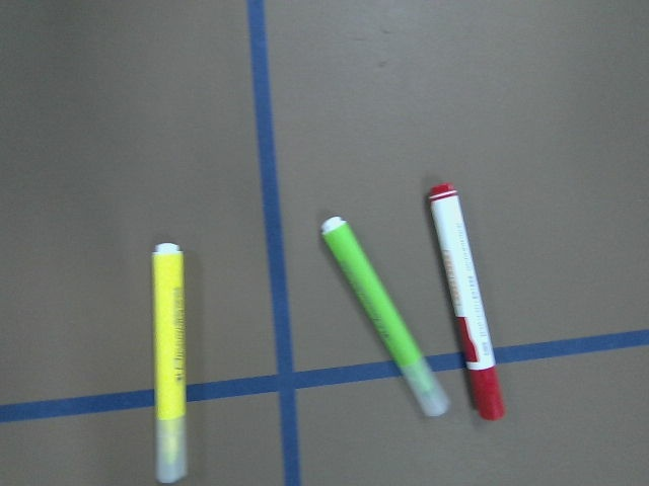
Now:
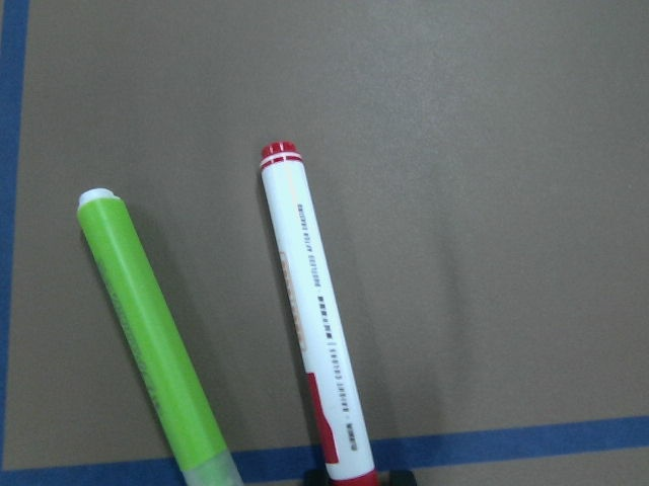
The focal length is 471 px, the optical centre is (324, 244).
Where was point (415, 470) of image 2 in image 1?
[511, 363]
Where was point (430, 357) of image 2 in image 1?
[519, 305]
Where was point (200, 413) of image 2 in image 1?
[409, 339]
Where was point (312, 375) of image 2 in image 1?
[463, 318]
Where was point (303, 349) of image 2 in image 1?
[458, 304]
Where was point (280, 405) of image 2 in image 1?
[440, 332]
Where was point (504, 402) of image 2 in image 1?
[557, 327]
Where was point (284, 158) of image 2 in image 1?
[448, 195]
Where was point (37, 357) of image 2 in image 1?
[305, 311]
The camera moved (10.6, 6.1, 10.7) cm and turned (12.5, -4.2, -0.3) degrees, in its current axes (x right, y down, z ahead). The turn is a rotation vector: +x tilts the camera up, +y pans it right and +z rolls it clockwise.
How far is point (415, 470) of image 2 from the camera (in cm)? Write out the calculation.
Match in image 1: (511, 363)
Lens distortion: small
Corrected for the turn = (511, 363) rotated by (-12.5, 4.2, 0.3) degrees = (570, 489)
Disparity in x = 570 - 415 = 155 px
Pixels from centre = 570 - 324 = 246 px
Depth = (focal length * move right - pixels from centre * move ahead) / disparity = (471 * 10.6 - 246 * 10.7) / 155 = (4992.6 - 2632.2) / 155 = 2360.4 / 155 = 15.2 cm
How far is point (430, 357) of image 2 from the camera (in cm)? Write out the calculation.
Match in image 1: (519, 305)
Lens distortion: small
Corrected for the turn = (519, 305) rotated by (-12.5, 4.2, 0.3) degrees = (573, 420)
Disparity in x = 573 - 430 = 143 px
Pixels from centre = 573 - 324 = 249 px
Depth = (focal length * move right - pixels from centre * move ahead) / disparity = (471 * 10.6 - 249 * 10.7) / 143 = (4992.6 - 2664.3) / 143 = 2328.3 / 143 = 16.3 cm
